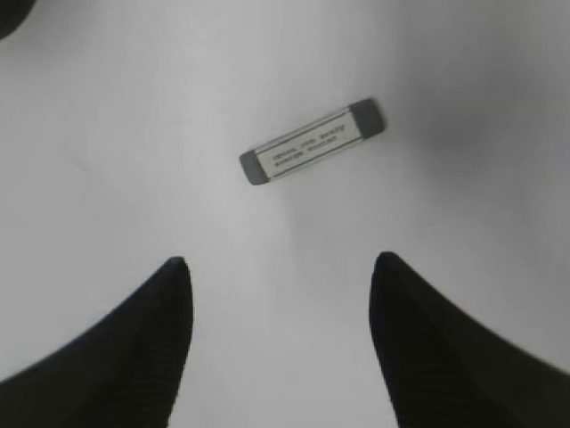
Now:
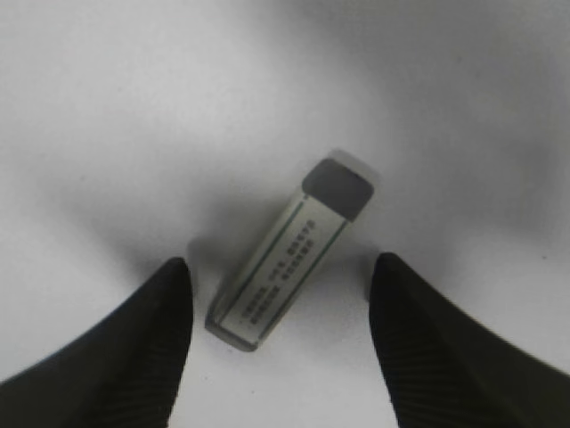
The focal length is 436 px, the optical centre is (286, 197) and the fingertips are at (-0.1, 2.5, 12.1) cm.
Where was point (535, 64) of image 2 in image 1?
[500, 107]
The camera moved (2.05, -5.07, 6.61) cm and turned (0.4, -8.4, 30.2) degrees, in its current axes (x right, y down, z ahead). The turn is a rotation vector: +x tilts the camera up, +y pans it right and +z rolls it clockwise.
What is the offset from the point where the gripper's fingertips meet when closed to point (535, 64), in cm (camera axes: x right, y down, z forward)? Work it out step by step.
Same point in image 1: (500, 107)
Lens distortion: small
Without the rotation = (500, 107) rotated by (-0.4, 8.4, -30.2) degrees = (500, -16)
Shift in y = -16 - 64 = -80 px
Pixels from centre = -16 - 197 = -213 px
Depth = (focal length * move down - pixels from centre * move ahead) / shift = (436 * (-5.07) - (-213) * 6.61) / (-80) = (-2210.52 - (-1407.93)) / (-80) = -802.59 / (-80) = 10.0 cm
Right of the camera = (x - centre x) * depth / focal length = (535 - 286) * 10.0 / 436 = 5.7 cm
Down from the camera = (y - centre y) * depth / focal length = (64 - 197) * 10.0 / 436 = -3.1 cm
Offset = (right, down, depth) - fingertips = (5.7, -3.1, 10.0) - (-0.1, 2.5, 12.1) = (5.8, -5.6, -2.1) cm
Is that point where the fingertips would close? no
